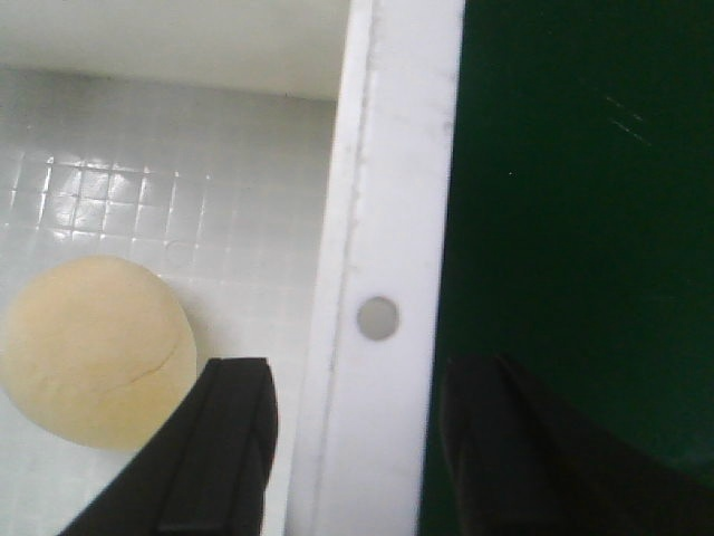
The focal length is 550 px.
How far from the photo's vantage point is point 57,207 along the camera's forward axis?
0.30m

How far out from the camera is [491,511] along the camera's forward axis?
7.2 centimetres

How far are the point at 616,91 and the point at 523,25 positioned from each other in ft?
0.21

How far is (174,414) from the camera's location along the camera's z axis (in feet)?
0.31

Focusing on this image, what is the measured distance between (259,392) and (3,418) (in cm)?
24.8

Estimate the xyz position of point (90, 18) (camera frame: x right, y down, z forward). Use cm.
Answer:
(-12.4, -10.8, 25.8)

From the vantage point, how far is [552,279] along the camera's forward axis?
0.29m

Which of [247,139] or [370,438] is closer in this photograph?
[370,438]

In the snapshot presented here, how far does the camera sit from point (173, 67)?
11.63 inches

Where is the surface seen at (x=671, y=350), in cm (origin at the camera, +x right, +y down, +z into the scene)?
(16.3, 5.2, 29.0)

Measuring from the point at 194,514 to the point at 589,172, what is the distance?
28.5cm

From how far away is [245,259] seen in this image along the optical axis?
0.30 m

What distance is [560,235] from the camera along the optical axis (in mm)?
298

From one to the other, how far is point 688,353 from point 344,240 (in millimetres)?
270

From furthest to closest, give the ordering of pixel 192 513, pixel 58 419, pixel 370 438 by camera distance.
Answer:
pixel 58 419 > pixel 370 438 > pixel 192 513

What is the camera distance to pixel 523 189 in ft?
0.99

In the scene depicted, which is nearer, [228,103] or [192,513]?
[192,513]

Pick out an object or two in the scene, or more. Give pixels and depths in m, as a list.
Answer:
- pale yellow-beige bun (95,352): 0.233 m
